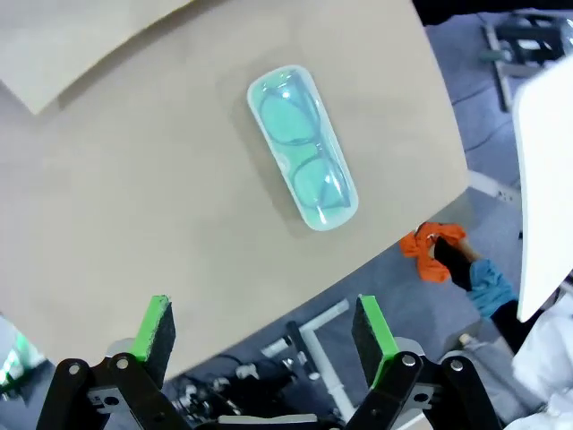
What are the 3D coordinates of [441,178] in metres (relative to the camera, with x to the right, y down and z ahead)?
(0.199, -0.055, 0.381)

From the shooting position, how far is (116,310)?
31.7 centimetres

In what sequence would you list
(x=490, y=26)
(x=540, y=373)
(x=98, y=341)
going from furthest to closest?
(x=490, y=26) > (x=540, y=373) > (x=98, y=341)

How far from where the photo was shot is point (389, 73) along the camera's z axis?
1.021ft

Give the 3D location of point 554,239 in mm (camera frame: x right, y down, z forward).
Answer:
(620, 42, 565)

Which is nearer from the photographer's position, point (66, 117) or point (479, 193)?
point (66, 117)

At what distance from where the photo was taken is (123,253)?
0.298 metres

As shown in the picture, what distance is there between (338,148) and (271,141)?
6.3cm

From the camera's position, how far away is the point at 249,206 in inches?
12.60

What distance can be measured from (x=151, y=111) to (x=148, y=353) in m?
0.230

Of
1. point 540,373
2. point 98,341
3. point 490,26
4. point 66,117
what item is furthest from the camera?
point 490,26

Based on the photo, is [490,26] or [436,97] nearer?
[436,97]

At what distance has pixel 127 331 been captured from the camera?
33.1cm

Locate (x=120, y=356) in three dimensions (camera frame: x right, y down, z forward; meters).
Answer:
(-0.053, 0.043, 0.088)

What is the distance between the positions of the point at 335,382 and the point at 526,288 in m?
0.919

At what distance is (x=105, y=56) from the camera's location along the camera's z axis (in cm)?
22.8

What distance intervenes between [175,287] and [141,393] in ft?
0.876

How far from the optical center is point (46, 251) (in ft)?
0.885

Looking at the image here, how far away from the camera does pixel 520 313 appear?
62.8 centimetres

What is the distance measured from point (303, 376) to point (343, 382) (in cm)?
36.2

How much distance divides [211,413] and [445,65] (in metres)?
2.032

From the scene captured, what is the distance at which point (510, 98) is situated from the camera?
140.9cm
